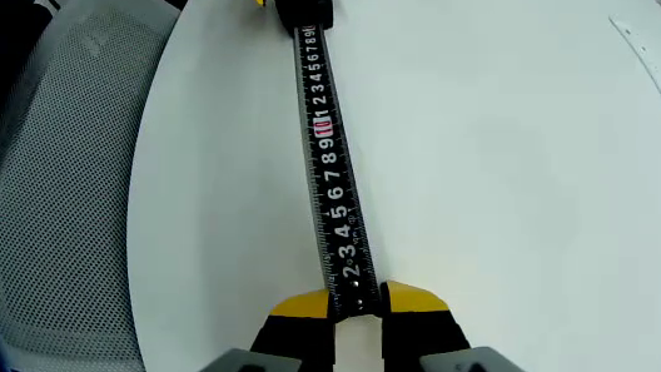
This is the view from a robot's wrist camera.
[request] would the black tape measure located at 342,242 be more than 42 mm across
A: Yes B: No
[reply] B: No
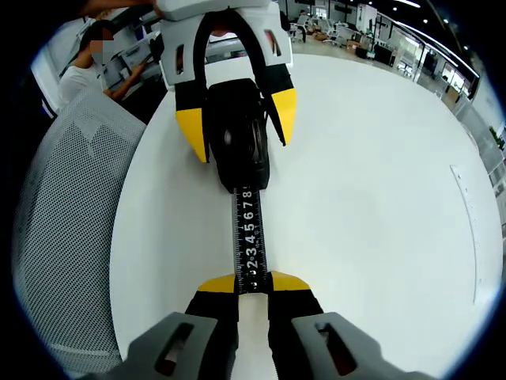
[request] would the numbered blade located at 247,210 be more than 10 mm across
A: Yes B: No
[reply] A: Yes
